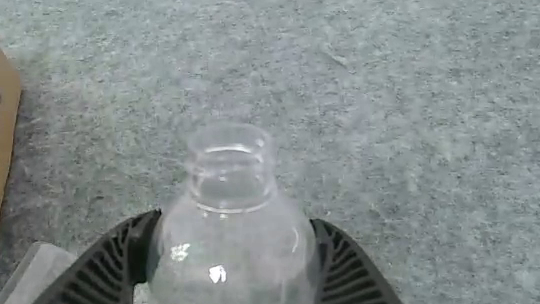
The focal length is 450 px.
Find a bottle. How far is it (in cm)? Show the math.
Pixel: (234, 263)
Edge pixels: (148, 257), (317, 257)
Apparent size = 317 - 148 = 169 px
Actual size ~ 4.4 cm
Distance = focal length * actual size / apparent size = 450 * 4.4 / 169 = 11.7 cm
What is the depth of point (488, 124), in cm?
28.7
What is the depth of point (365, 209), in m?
0.26
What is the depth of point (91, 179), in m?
0.29
